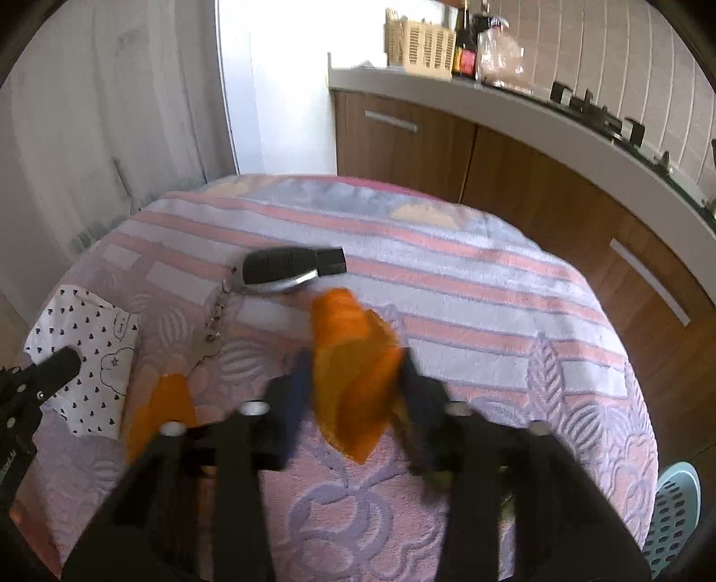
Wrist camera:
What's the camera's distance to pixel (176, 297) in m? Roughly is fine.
0.16 meters

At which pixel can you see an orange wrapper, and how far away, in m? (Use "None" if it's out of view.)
(354, 371), 0.10 meters

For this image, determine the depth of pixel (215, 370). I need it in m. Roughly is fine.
0.13 meters

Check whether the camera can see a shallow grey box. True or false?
false

